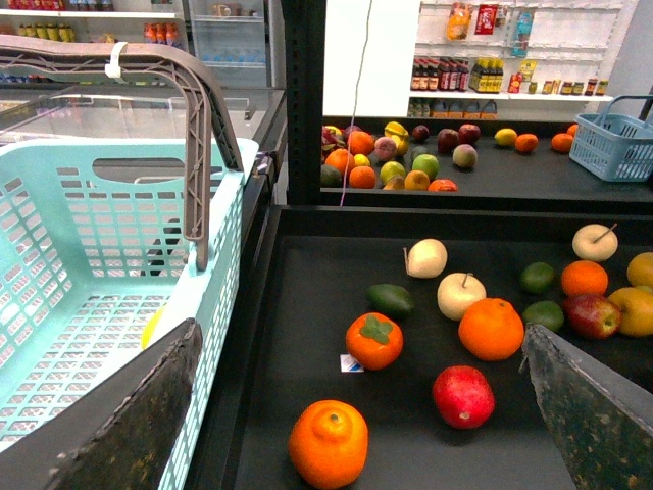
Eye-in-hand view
What gripper opening do I need for the pomegranate?
(1) 0.07 meters
(2) 0.15 meters
-> (1)
Estimate how far from the lens the turquoise basket is.
(1) 0.25 meters
(2) 1.05 meters
(3) 2.17 meters
(4) 0.51 meters
-> (4)
Estimate how far from the lens the pomegranate is.
(1) 0.29 meters
(2) 0.51 meters
-> (2)
To grasp the persimmon, what opening width is needed?
(1) 0.18 meters
(2) 0.08 meters
-> (2)
Judging from the image, how far is the turquoise basket @ x=82, y=256 from the persimmon @ x=374, y=341?
(1) 0.41 meters
(2) 0.23 meters
-> (1)
